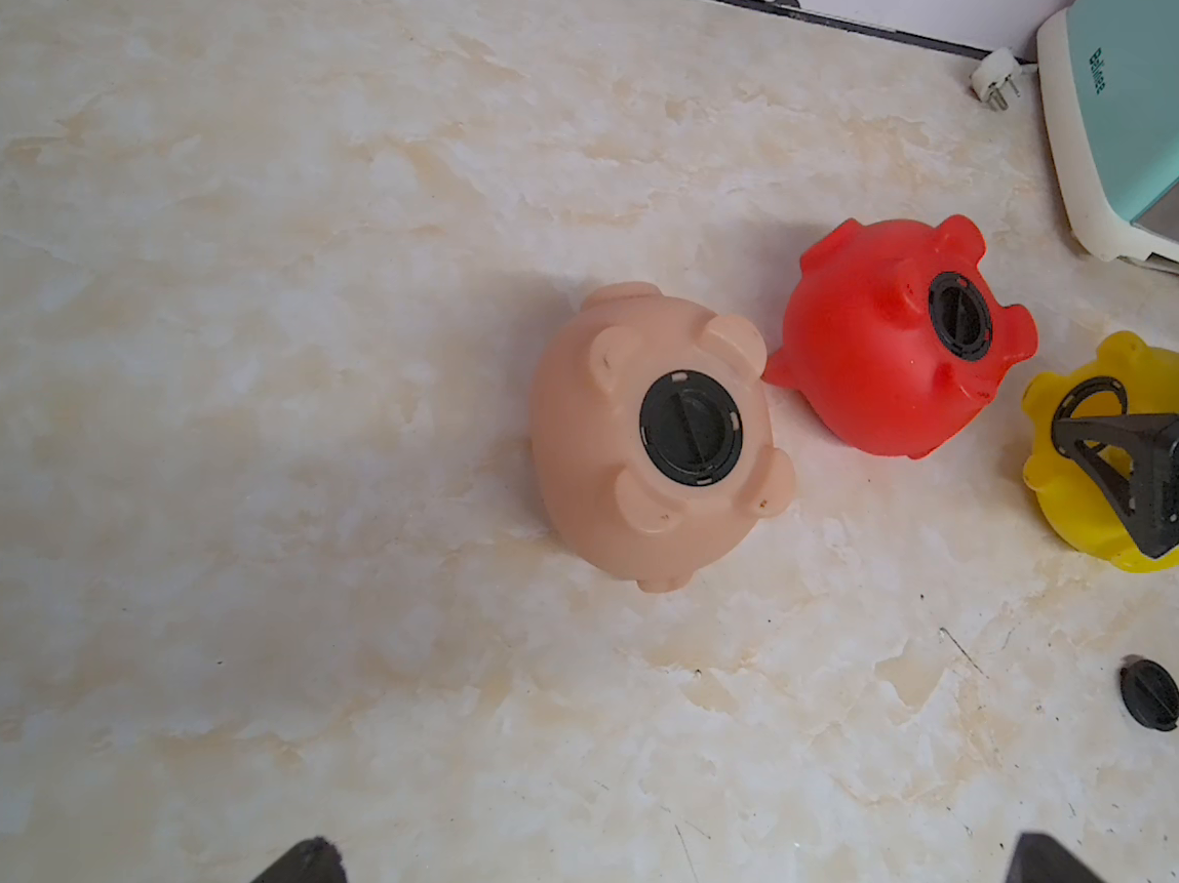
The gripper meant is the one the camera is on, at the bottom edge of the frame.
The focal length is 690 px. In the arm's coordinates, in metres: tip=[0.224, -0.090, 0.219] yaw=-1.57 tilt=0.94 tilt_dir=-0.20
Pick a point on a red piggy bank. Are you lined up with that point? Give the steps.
Red piggy bank: at (902, 343)
Going straight down, the gripper lands at: (530, 856)
Offset right in the picture ≈ 0.146 m
Offset up in the picture ≈ 0.201 m
Picture right, in the arm's axes = (cos(yaw), sin(yaw)) = (cos(-1.57), sin(-1.57)) = (0.001, -1.000)
Picture up, in the arm's axes = (-sin(yaw), cos(yaw)) = (1.000, 0.001)
Move = offset right * picture right + offset up * picture up = 0.146 * (0.001, -1.000) + 0.201 * (1.000, 0.001) = (0.201, -0.146) m
Target = tip + move = (0.224, -0.090) + (0.201, -0.146) = (0.425, -0.236) m
Distance to move = sqrt(0.201^2 + (-0.146)^2) = 0.248 m
Lined up (within 0.02 m)? 0.248 >= 0.02, so no
